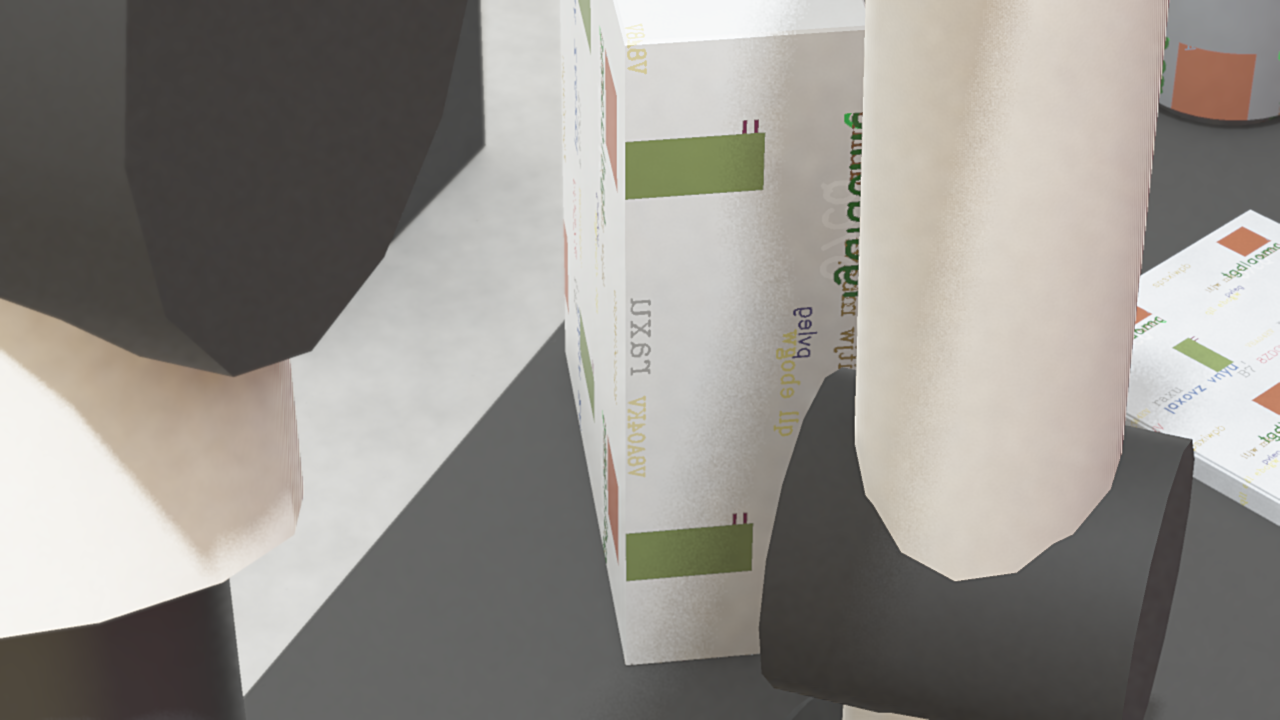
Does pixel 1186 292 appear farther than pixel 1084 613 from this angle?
Yes

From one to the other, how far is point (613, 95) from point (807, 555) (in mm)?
149

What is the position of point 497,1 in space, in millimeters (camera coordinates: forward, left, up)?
(3079, 148, 373)

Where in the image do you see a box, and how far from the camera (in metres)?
(704, 286), 0.803 metres

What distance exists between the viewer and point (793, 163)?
78.3 cm

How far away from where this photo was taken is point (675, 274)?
0.80m

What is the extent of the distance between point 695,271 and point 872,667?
5.24 inches

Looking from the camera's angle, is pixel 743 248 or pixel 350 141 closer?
pixel 350 141

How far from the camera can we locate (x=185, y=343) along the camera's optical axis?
27.7 cm

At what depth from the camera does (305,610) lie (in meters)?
2.29

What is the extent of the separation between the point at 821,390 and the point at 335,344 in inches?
73.66

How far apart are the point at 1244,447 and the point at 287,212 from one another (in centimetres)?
70.2

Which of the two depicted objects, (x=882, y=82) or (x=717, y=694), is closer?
(x=882, y=82)

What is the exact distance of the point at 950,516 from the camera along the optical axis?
0.69 meters

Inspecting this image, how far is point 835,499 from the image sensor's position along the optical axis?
2.343 feet

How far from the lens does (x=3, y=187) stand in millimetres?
262

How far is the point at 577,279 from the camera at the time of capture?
3.091 ft

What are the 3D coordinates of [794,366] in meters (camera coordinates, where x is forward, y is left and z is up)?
(0.823, -0.043, -0.002)
